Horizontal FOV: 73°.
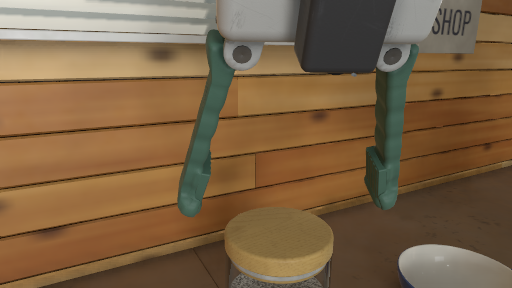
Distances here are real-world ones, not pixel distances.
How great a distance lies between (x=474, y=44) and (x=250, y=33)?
927mm

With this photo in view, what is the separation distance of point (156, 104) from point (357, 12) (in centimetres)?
45.1

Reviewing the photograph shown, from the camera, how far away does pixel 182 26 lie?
1.652 ft

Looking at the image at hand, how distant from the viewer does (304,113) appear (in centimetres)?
67.4

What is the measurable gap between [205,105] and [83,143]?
0.38m

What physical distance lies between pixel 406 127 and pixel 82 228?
0.71 metres

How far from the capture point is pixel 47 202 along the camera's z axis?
495mm

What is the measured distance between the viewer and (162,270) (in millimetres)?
555

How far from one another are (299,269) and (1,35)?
0.41m

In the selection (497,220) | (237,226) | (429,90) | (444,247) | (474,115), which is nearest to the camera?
(237,226)

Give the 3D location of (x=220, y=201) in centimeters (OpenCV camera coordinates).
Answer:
(-6.4, 10.4, 63.0)

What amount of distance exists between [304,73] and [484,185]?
63.5 cm

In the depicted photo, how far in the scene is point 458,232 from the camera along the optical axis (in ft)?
2.23

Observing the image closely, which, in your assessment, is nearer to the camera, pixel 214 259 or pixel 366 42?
pixel 366 42

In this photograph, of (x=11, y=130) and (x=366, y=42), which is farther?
(x=11, y=130)

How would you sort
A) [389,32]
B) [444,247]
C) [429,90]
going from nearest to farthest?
[389,32] → [444,247] → [429,90]

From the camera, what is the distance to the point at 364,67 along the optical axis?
0.466 feet

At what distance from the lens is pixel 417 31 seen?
0.514 ft

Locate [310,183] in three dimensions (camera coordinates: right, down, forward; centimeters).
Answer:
(11.3, 8.2, 72.2)

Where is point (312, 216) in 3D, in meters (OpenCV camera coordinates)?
(0.056, 0.072, 0.346)

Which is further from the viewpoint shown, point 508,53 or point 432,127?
point 508,53

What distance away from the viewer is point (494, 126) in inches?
39.56

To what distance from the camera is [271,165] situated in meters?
0.66
